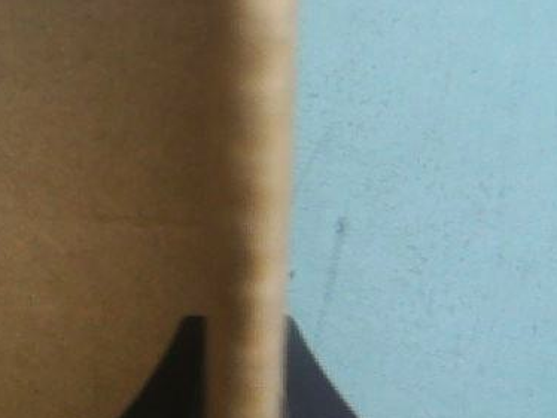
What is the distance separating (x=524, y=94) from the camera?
421mm

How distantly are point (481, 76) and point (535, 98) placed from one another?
32mm

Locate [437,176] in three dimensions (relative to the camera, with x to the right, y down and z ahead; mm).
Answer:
(86, -18, 409)

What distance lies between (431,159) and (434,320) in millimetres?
87

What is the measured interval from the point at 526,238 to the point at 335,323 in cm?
11.2

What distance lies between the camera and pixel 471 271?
1.314ft

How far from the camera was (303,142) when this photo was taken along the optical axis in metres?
0.407

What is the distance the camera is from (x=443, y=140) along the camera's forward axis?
1.356ft

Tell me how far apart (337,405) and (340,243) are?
30.8 cm

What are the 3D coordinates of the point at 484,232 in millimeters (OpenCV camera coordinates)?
(110, 12, 405)

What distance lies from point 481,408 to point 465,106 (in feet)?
0.529

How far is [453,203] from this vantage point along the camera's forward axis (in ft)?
1.335

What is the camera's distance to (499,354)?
0.393 m

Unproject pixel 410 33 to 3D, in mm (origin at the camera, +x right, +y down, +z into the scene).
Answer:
(75, -101, 423)

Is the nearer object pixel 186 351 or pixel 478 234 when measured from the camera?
pixel 186 351

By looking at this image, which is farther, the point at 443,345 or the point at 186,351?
the point at 443,345

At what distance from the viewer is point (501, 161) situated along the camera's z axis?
0.413 m

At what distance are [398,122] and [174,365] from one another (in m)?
0.331

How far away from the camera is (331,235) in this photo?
0.399 meters

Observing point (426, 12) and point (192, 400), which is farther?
point (426, 12)

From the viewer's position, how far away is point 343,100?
414 millimetres
